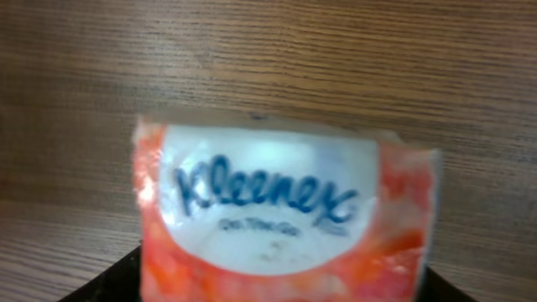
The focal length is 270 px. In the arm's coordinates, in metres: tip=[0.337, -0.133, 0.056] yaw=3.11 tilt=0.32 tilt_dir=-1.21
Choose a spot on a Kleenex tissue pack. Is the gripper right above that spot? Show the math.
Kleenex tissue pack: pixel (277, 209)
Where the gripper would land: (281, 190)
Error right in the image: about 0.007 m
Error up in the image: about 0.027 m (measured in the arm's xy plane; from this camera angle, the point appears below the landing spot)
Image right, in the arm's axes = (cos(yaw), sin(yaw)) = (cos(3.11), sin(3.11)) = (-1.000, 0.032)
Image up, in the arm's axes = (-sin(yaw), cos(yaw)) = (-0.032, -1.000)
Move = error right * image right + error up * image up = 0.007 * (-1.000, 0.032) + 0.027 * (-0.032, -1.000) = (-0.008, -0.027) m
Goal = tip + move = (0.337, -0.133) + (-0.008, -0.027) = (0.329, -0.160) m
Length of the move = sqrt((-0.008)^2 + (-0.027)^2) = 0.028 m
Lined up (within 0.02 m)? 0.028 >= 0.02, so no
